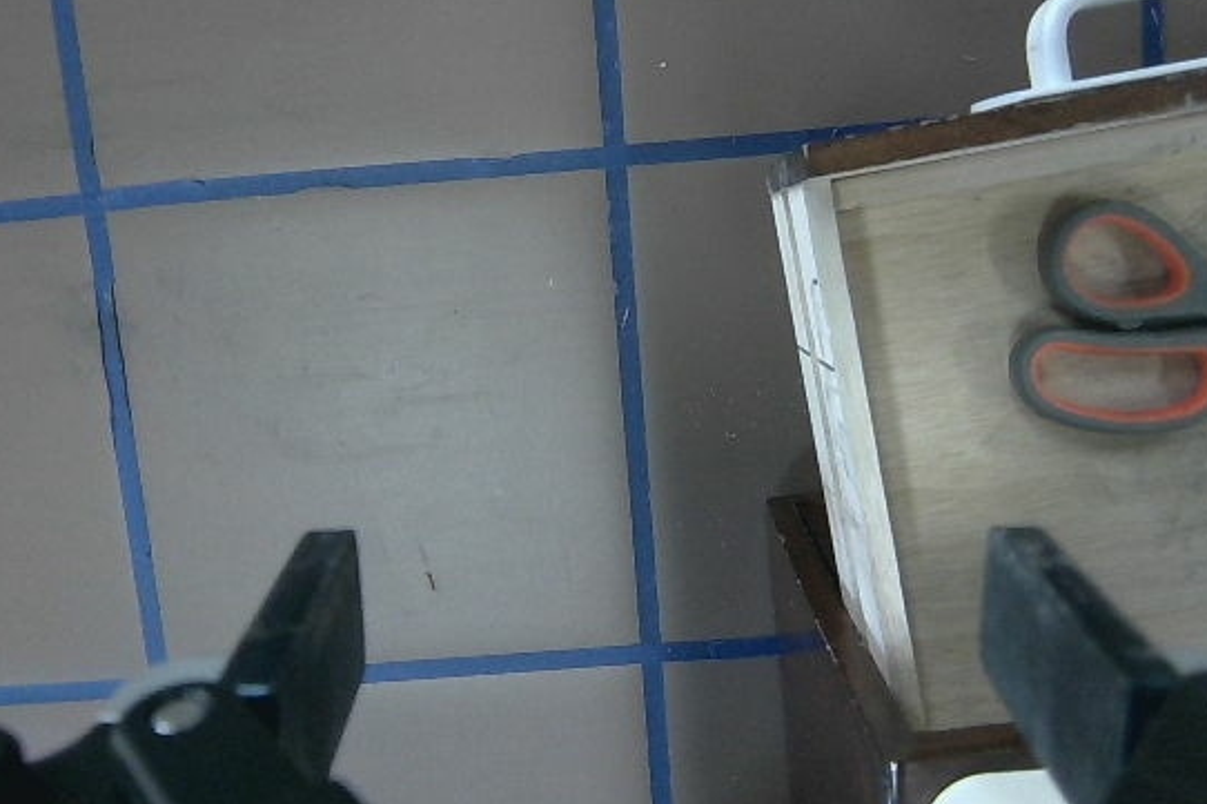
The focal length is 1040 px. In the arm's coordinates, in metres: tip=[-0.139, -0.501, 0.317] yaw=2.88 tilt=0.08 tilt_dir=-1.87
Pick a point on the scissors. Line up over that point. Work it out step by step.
Scissors: pixel (1190, 324)
Spot straight below the gripper: (636, 283)
Gap right in the image ≈ 0.185 m
Gap up in the image ≈ -0.002 m
Image right, in the arm's axes = (cos(yaw), sin(yaw)) = (cos(2.88), sin(2.88)) = (-0.966, 0.259)
Image up, in the arm's axes = (-sin(yaw), cos(yaw)) = (-0.259, -0.966)
Move = gap right × image right + gap up × image up = 0.185 × (-0.966, 0.259) + (-0.002) × (-0.259, -0.966) = (-0.178, 0.050) m
Goal = tip + move = (-0.139, -0.501) + (-0.178, 0.050) = (-0.317, -0.451) m
Length of the move = √((-0.178)² + 0.050²) = 0.185 m
Lined up already (within 0.02 m)? 0.185 ≥ 0.02, so no
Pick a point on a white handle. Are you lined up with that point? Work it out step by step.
White handle: pixel (1047, 45)
Spot straight below the gripper: (636, 283)
Gap right in the image ≈ 0.122 m
Gap up in the image ≈ 0.089 m
Image right, in the arm's axes = (cos(yaw), sin(yaw)) = (cos(2.88), sin(2.88)) = (-0.966, 0.259)
Image up, in the arm's axes = (-sin(yaw), cos(yaw)) = (-0.259, -0.966)
Move = gap right × image right + gap up × image up = 0.122 × (-0.966, 0.259) + 0.089 × (-0.259, -0.966) = (-0.141, -0.054) m
Goal = tip + move = (-0.139, -0.501) + (-0.141, -0.054) = (-0.280, -0.555) m
Length of the move = √((-0.141)² + (-0.054)²) = 0.151 m
Lined up (within 0.02 m)? 0.151 ≥ 0.02, so no
